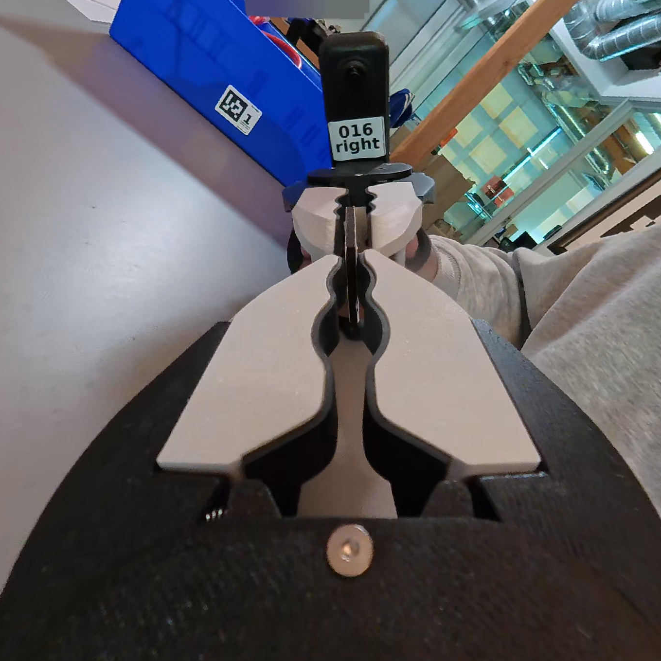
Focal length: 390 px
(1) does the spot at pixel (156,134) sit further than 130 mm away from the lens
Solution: Yes
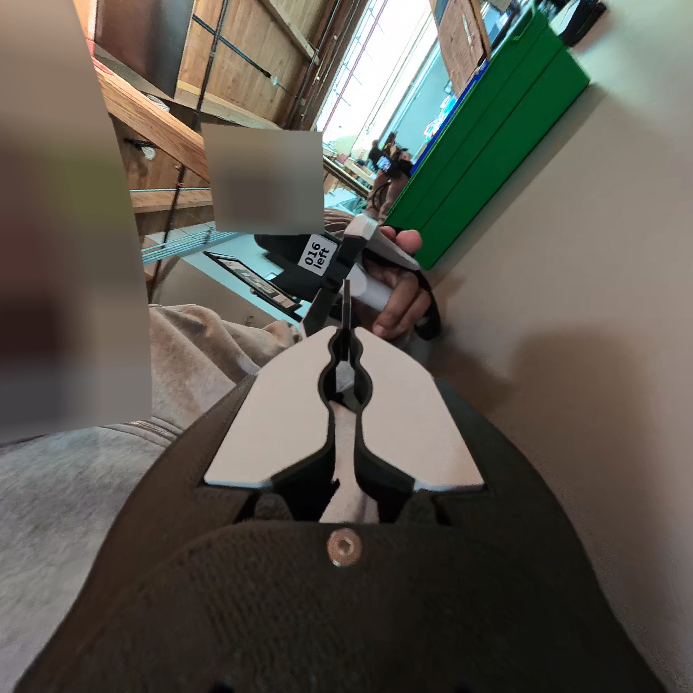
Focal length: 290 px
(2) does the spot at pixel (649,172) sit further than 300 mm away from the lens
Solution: No
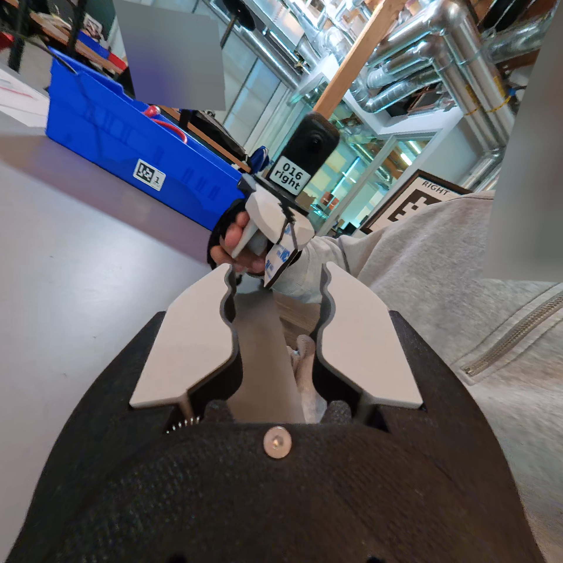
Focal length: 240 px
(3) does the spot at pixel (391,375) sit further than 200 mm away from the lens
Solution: No
